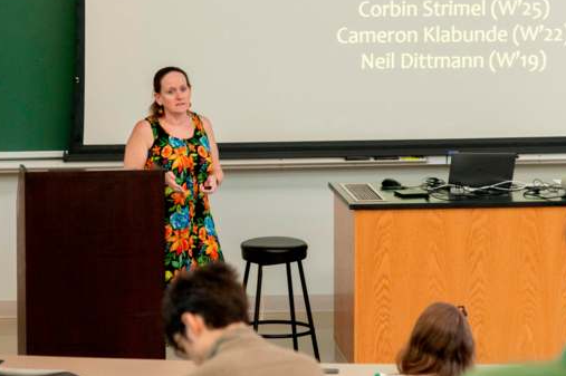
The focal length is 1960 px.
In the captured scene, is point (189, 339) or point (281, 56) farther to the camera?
point (281, 56)

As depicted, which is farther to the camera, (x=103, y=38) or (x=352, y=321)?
(x=103, y=38)

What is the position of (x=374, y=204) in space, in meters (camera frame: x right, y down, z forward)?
(0.41, 0.08, 8.81)

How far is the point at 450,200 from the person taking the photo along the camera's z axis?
892cm

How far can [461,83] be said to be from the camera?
1126cm

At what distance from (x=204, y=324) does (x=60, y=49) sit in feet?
23.3

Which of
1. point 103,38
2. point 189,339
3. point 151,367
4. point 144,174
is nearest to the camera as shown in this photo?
point 189,339

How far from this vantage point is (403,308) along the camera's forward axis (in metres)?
8.93

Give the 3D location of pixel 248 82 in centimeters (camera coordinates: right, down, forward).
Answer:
(-20, -60, 1112)

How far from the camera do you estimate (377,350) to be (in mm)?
8947

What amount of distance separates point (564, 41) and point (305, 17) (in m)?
1.50

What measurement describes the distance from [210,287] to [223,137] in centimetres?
699

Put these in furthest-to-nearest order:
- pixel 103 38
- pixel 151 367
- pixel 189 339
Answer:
1. pixel 103 38
2. pixel 151 367
3. pixel 189 339

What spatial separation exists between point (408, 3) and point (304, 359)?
756 cm

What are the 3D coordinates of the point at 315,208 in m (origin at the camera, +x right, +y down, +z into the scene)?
(0.19, 0.12, 11.41)

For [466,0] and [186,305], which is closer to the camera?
[186,305]

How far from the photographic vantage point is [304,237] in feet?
37.5

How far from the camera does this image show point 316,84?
11.2 metres

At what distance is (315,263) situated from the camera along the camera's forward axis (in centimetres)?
1152

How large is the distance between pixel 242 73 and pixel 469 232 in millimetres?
2615

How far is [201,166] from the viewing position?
9097 millimetres

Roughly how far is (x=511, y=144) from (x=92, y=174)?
13.5 ft

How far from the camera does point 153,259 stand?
25.5 ft
